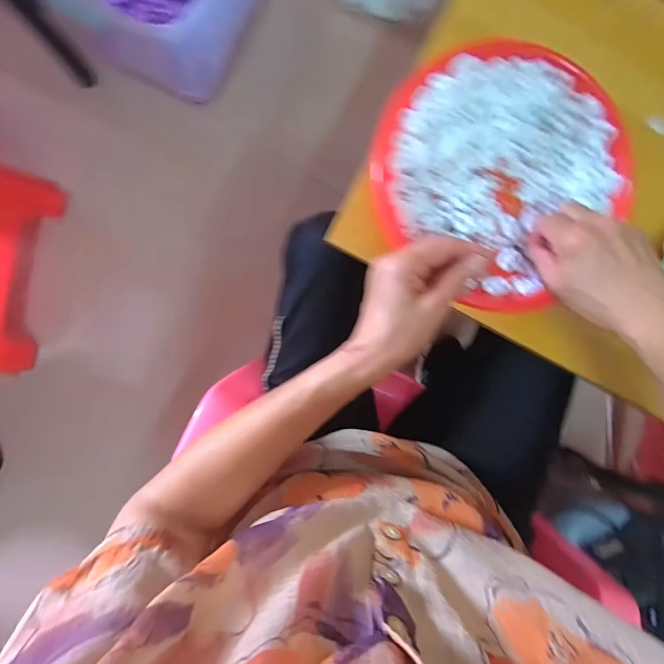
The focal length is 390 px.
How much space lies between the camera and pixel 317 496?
0.335 m

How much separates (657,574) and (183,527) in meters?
0.671

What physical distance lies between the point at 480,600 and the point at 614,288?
0.239 meters

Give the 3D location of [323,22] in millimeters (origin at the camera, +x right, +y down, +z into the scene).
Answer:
(-18, -653, 815)

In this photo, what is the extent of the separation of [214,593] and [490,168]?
0.400m

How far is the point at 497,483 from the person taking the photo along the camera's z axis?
493mm

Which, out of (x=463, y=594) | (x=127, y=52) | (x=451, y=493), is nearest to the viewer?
(x=463, y=594)

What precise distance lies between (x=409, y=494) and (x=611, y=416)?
0.782 m

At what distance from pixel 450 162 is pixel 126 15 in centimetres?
72.2

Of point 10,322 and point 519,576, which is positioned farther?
point 10,322

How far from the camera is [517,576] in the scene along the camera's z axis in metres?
0.260

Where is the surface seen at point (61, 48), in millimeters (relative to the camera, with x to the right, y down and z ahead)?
(-499, -523, 713)

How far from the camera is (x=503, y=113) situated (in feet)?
1.186

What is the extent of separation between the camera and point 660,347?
0.272 meters

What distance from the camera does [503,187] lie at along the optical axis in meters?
0.370

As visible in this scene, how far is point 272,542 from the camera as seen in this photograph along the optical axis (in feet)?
0.835

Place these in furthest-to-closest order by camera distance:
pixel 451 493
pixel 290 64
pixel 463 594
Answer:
1. pixel 290 64
2. pixel 451 493
3. pixel 463 594

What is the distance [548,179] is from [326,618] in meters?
0.407

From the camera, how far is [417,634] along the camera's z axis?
0.215 m

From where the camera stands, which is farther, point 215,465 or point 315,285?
point 315,285

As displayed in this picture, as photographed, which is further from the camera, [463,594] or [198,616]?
[463,594]

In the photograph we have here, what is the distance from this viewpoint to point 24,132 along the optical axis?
0.919m

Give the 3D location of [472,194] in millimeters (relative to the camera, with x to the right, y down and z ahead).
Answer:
(133, -130, 366)
